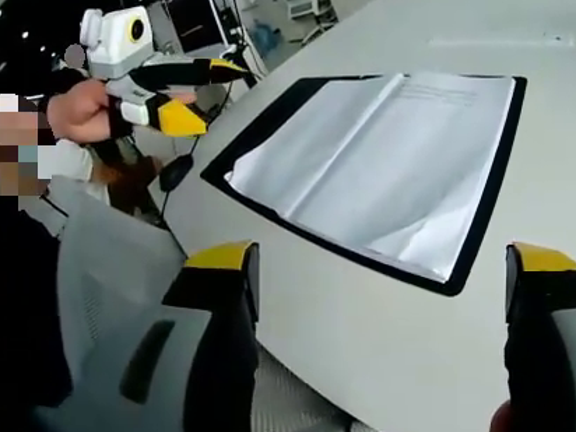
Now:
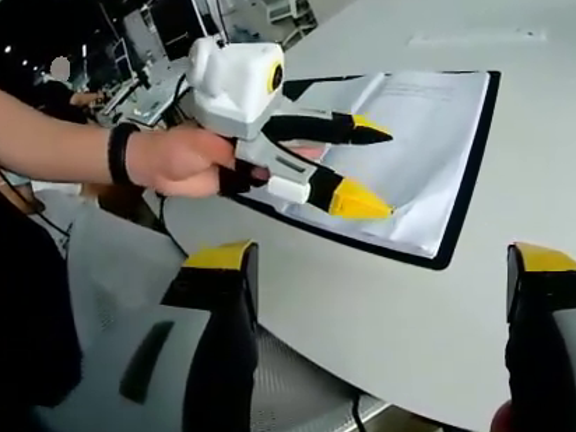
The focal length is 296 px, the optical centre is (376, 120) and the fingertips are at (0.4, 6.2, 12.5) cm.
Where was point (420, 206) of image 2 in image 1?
[432, 224]
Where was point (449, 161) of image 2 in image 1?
[468, 174]
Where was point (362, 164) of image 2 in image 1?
[375, 170]
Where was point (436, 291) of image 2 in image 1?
[448, 318]
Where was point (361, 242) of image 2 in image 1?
[368, 259]
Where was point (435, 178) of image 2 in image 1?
[452, 193]
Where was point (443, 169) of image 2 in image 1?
[462, 183]
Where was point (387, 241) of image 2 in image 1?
[396, 260]
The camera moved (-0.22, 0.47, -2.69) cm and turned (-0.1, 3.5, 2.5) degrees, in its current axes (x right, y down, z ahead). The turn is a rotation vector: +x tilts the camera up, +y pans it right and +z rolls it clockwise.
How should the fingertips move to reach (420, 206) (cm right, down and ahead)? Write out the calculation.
Same point in image 1: (432, 224)
Lens distortion: too large to triangulate
Depth ≈ 27.2 cm
Right of the camera ≈ 4.1 cm
Down from the camera ≈ 8.2 cm
From the fingertips = (right, down, depth) - fingertips = (4.1, 8.2, 27.2) - (0.4, 6.2, 12.5) = (3.7, 2.0, 14.7) cm
Is that point where the fingertips would close? no
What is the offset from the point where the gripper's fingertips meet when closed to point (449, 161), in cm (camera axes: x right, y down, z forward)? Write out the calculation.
Same point in image 1: (468, 174)
Lens distortion: small
With the camera's turn undone = (468, 174) rotated by (0.1, -3.5, -2.5) degrees = (451, 169)
Parallax in y = 169 - 161 = 8 px, too small to triangulate
Depth ≈ 31.2 cm
Right of the camera ≈ 7.9 cm
Down from the camera ≈ 4.4 cm
From the fingertips = (right, down, depth) - fingertips = (7.9, 4.4, 31.2) - (0.4, 6.2, 12.5) = (7.5, -1.8, 18.7) cm
Is that point where the fingertips would close? no
